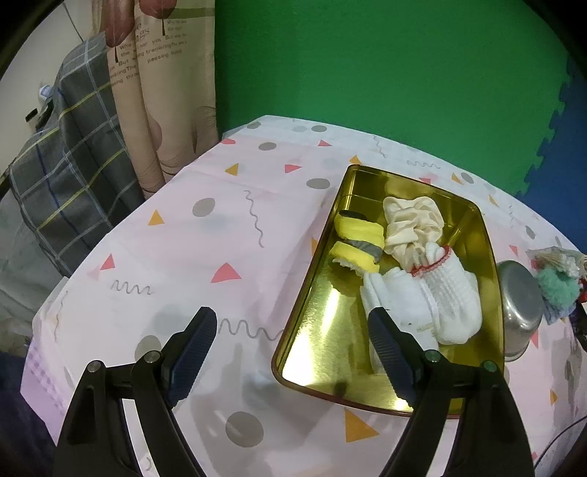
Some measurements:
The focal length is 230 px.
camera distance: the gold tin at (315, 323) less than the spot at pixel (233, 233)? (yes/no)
yes

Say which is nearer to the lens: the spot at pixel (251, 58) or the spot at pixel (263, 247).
the spot at pixel (263, 247)

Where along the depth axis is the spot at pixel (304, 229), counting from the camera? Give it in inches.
roughly 9.6 inches

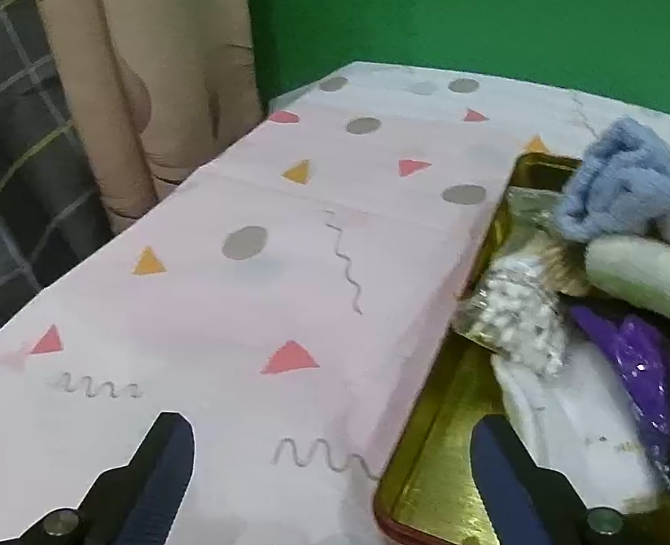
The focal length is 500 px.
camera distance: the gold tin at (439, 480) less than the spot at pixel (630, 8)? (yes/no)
yes

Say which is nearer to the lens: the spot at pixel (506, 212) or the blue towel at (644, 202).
the blue towel at (644, 202)

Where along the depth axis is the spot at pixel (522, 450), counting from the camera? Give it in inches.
roughly 3.7 inches

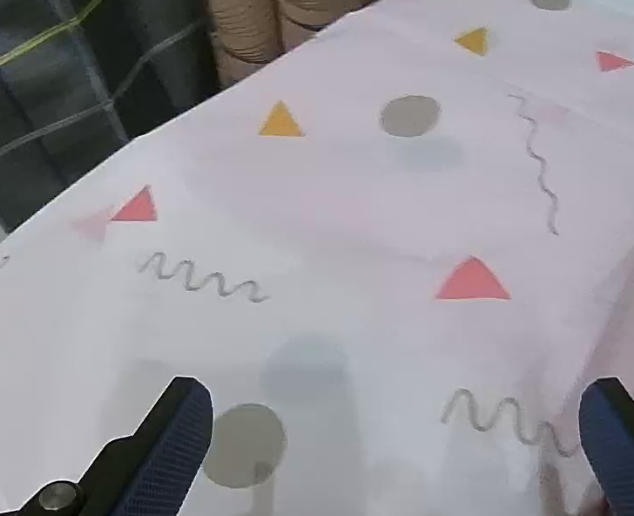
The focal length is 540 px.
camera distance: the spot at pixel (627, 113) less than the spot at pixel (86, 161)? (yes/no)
yes

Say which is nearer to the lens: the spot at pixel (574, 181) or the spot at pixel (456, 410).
the spot at pixel (456, 410)

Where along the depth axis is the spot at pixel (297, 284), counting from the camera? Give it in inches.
roughly 8.8 inches

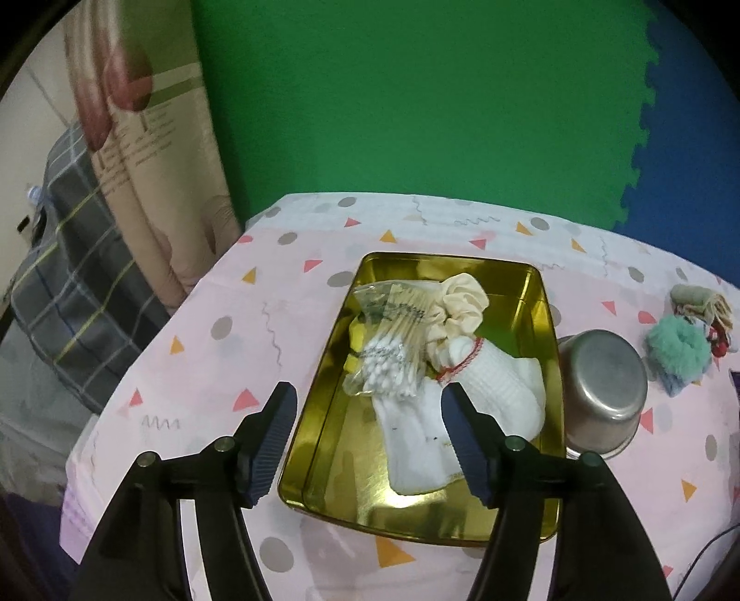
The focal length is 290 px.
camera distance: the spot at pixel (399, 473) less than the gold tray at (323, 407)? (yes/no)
yes

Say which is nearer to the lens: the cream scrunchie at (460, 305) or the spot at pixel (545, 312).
the spot at pixel (545, 312)

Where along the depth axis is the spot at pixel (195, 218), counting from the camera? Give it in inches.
roughly 16.3 inches

